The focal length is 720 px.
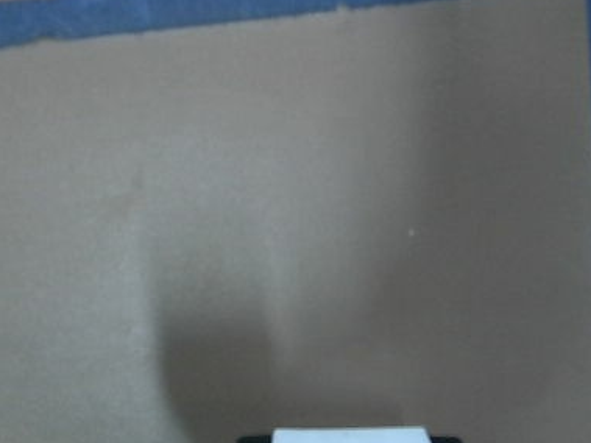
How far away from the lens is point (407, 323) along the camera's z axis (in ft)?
0.534

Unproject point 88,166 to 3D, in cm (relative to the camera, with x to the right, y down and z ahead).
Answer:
(-4.7, -1.2, 16.3)

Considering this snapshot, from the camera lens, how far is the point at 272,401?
0.166 meters

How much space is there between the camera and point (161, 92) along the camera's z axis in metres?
0.161

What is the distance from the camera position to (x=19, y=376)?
169mm

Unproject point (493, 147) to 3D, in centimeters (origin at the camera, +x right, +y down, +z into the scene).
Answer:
(4.3, -1.6, 15.8)

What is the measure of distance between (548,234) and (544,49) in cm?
4.0

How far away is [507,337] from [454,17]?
0.234 feet

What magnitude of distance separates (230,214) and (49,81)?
1.97 inches

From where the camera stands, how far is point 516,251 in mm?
160

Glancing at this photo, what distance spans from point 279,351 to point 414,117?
0.061 m

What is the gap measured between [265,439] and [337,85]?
0.078 metres

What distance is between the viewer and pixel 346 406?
0.166 meters

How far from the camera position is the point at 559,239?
0.159 meters

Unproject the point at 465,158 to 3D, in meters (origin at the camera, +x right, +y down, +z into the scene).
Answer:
(0.037, -0.014, 0.158)

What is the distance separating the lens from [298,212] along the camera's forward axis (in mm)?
162

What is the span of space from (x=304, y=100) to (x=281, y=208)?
24mm

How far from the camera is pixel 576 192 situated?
6.21 inches
